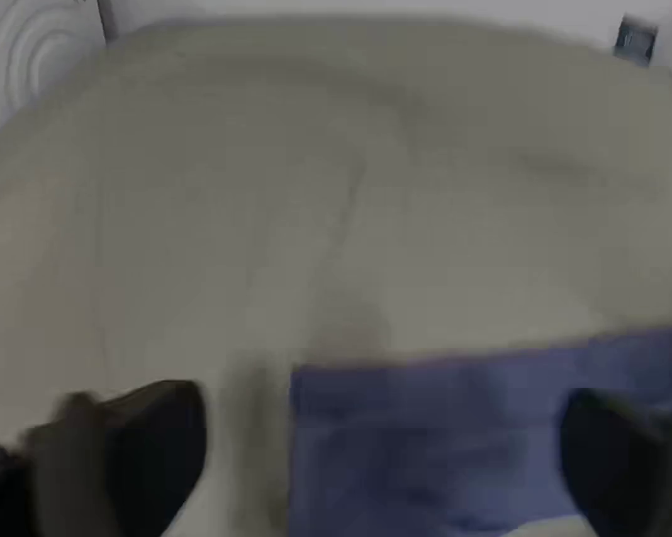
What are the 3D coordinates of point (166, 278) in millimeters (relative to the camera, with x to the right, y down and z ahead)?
(-135, 11, 266)

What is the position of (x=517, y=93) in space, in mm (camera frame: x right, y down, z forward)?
(276, -269, 456)

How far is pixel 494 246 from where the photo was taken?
270 mm

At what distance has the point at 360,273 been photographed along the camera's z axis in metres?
0.26

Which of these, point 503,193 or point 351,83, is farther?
point 351,83

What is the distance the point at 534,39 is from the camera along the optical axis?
2.434 ft

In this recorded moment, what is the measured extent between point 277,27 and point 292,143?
1.997ft

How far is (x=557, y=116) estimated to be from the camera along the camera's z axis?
16.19 inches

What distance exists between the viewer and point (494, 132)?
1.219 feet

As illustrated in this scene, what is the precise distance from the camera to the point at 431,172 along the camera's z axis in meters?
0.33

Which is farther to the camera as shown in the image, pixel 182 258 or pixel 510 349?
pixel 182 258

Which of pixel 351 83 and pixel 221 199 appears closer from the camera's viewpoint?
pixel 221 199

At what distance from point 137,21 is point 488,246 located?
1.42m

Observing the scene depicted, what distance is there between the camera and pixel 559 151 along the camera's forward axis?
35.1 centimetres

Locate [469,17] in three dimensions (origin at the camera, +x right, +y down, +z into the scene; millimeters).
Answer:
(391, -770, 859)

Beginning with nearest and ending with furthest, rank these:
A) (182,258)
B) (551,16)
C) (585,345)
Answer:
(585,345)
(182,258)
(551,16)

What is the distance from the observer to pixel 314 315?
24.5 cm

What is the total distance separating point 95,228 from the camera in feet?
0.99

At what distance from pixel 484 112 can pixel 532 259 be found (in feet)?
0.80

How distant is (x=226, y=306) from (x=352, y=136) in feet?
0.74

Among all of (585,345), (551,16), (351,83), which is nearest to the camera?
(585,345)

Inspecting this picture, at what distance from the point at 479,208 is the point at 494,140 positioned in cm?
12.5

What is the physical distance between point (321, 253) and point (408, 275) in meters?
0.07
